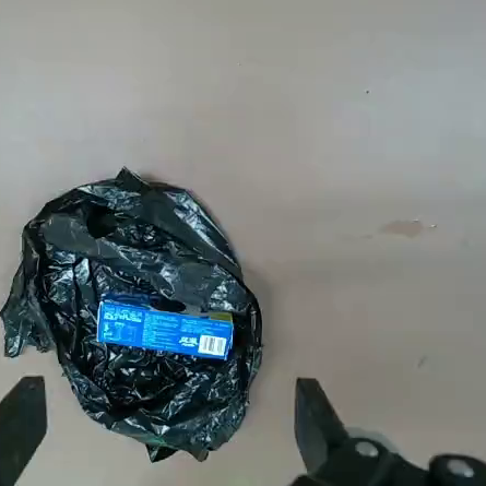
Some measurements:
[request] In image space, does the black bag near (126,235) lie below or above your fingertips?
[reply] above
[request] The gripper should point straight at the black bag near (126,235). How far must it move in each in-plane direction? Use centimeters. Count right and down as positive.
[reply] -8.0, -2.0
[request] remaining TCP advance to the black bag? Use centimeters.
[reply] 35.5
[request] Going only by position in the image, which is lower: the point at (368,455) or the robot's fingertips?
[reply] the point at (368,455)
